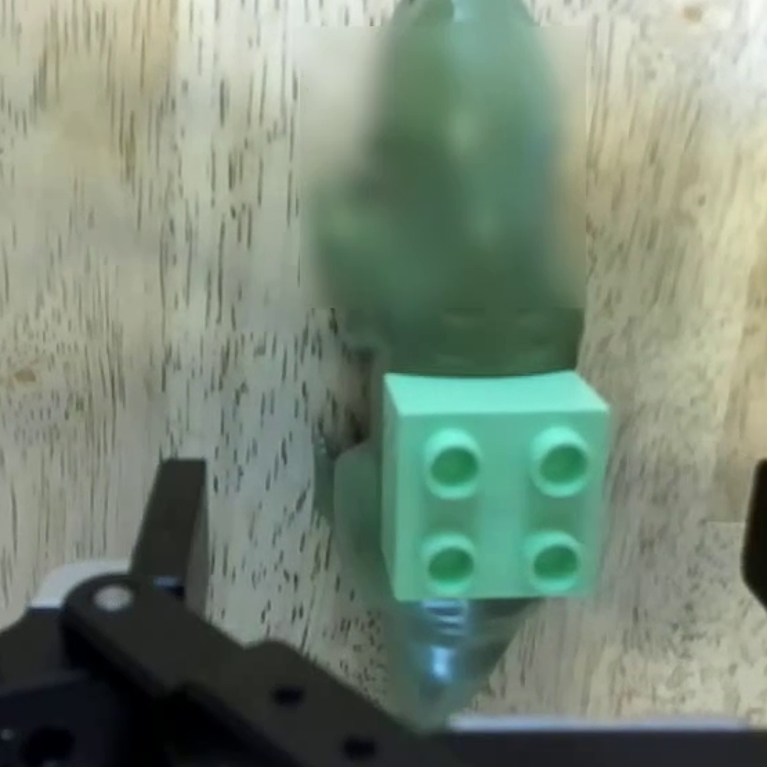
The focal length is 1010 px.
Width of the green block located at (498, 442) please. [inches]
Around 1.3 inches across.
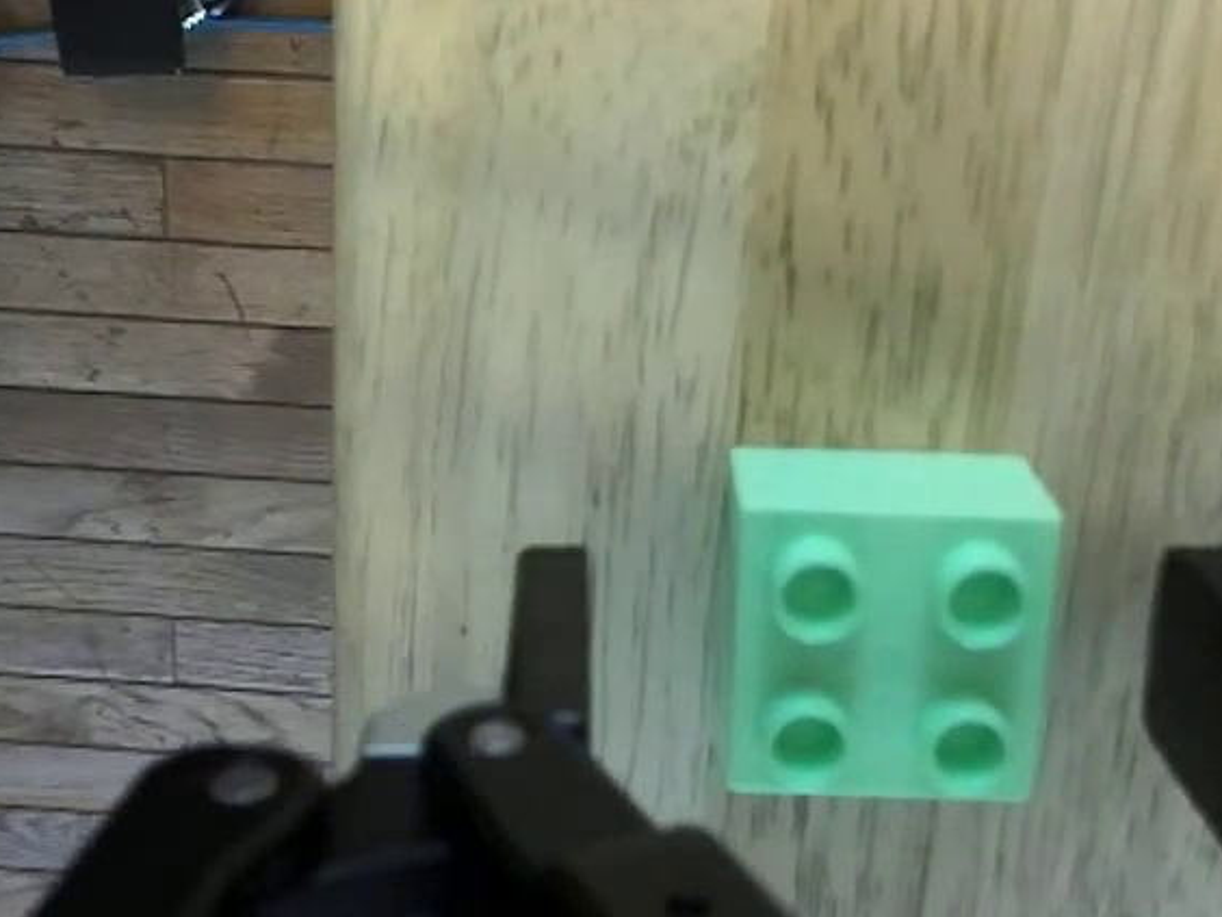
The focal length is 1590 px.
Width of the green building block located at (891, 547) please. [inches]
Around 1.2 inches across.
